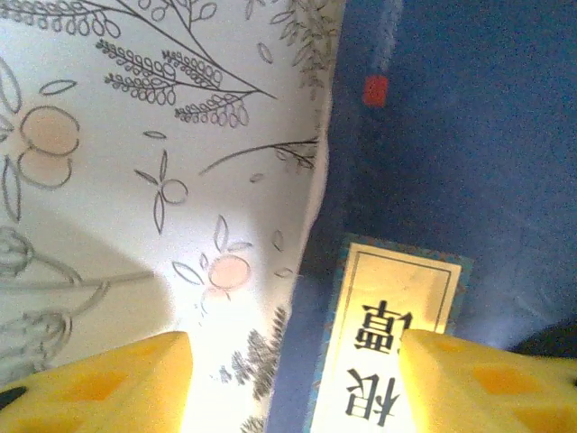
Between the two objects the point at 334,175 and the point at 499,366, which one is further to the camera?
the point at 334,175

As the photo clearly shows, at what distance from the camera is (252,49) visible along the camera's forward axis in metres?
0.09

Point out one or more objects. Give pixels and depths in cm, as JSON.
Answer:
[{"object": "floral tablecloth", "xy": [154, 162], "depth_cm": 8.7}]

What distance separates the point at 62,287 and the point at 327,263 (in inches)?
2.84

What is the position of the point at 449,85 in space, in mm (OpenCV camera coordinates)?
(43, -36, 94)

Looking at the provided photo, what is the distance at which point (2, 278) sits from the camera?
7.7cm

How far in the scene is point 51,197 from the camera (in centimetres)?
7.7

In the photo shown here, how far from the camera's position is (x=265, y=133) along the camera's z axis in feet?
0.33

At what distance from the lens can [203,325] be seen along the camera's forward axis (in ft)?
0.35

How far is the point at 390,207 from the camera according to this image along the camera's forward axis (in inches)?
4.10

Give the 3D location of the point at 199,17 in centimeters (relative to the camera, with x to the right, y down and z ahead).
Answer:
(-2.2, -4.7, 8.3)

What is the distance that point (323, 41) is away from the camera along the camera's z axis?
0.332 feet

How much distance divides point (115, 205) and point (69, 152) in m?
0.01

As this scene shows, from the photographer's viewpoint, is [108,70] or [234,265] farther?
[234,265]

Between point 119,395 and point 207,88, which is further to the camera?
point 207,88

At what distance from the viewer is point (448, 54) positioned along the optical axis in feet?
0.30
